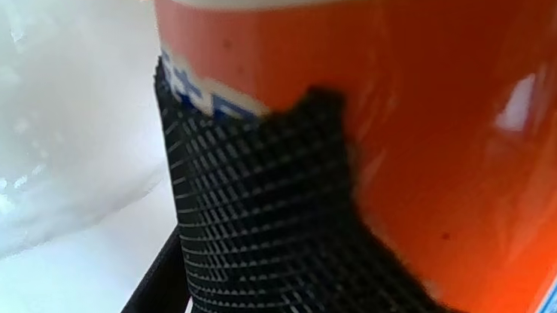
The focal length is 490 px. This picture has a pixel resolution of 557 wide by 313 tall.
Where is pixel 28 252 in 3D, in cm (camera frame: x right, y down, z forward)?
(-20.2, 7.8, 39.9)

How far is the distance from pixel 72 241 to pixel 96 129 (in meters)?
0.103

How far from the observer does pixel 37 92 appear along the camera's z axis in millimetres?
354

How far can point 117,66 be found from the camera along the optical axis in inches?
14.76

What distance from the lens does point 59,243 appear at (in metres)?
0.410

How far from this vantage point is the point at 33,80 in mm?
349

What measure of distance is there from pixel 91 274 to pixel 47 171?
0.365 ft

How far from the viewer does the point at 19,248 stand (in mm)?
394

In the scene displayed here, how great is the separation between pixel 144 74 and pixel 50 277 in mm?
193

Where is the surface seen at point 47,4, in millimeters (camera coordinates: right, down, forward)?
(-151, -99, 337)

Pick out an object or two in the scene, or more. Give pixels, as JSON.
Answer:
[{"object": "orange bottle", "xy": [488, 117]}]

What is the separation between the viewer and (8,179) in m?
0.367

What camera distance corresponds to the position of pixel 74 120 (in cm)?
37.4

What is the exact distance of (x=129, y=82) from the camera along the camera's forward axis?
1.258 ft
